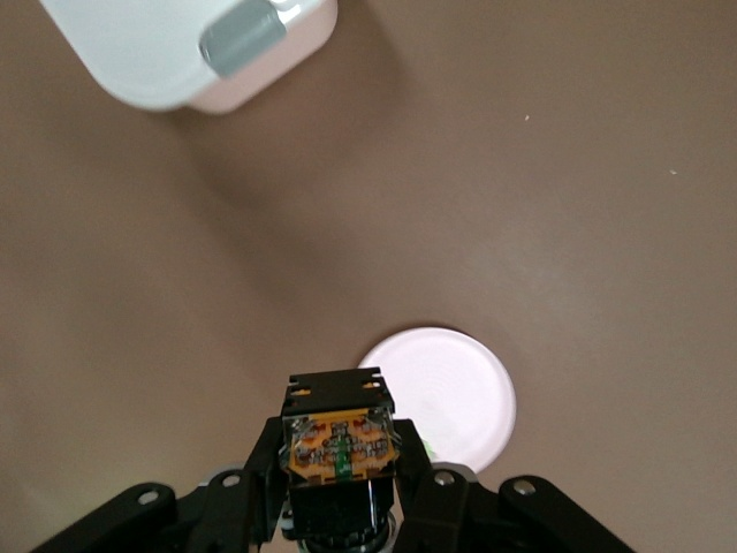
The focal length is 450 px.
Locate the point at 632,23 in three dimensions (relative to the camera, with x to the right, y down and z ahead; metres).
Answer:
(0.273, -0.266, 0.461)

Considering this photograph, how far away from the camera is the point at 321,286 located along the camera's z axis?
515 mm

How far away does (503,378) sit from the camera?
50.0 cm

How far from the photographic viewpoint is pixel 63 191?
523mm

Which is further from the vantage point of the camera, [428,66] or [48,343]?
[48,343]

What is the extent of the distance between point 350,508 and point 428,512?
4.2 cm

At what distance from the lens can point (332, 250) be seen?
0.510m

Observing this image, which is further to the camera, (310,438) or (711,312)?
(711,312)

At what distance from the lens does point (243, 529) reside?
0.090 meters

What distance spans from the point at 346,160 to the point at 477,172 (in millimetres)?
146

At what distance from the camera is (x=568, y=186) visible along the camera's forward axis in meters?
0.484

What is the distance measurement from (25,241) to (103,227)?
3.95 inches

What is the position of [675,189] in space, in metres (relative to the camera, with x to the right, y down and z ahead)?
(0.328, -0.096, 0.476)

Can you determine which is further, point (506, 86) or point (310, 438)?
point (506, 86)

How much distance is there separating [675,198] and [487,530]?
50.2cm

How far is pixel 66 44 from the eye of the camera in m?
0.505

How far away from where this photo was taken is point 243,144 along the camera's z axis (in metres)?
0.503

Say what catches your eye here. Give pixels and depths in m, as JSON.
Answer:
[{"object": "pink plate", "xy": [455, 386], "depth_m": 0.513}]
